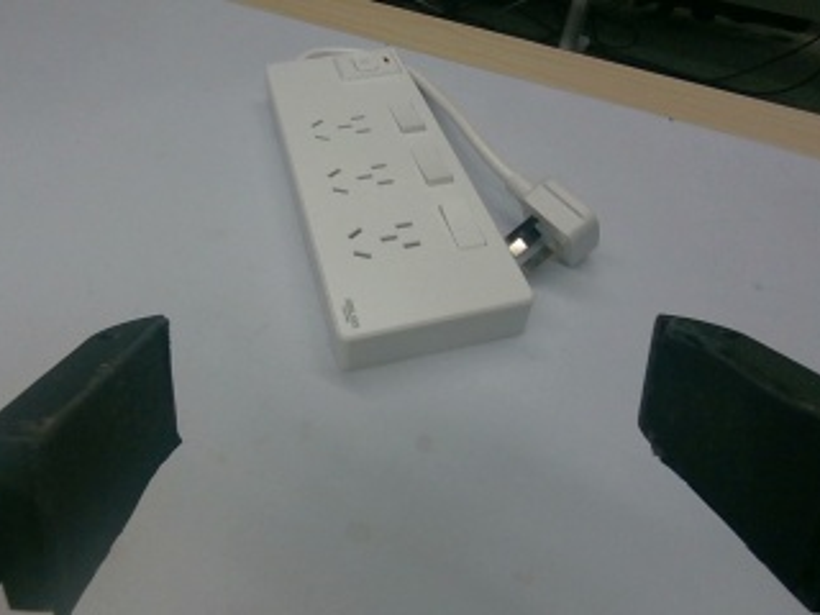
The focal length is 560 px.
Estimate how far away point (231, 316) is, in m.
0.260
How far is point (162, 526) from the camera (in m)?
0.202
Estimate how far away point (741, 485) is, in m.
0.076
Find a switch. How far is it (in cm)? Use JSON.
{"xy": [436, 172], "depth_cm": 28.1}
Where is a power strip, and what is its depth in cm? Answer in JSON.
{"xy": [421, 280], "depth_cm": 24.1}
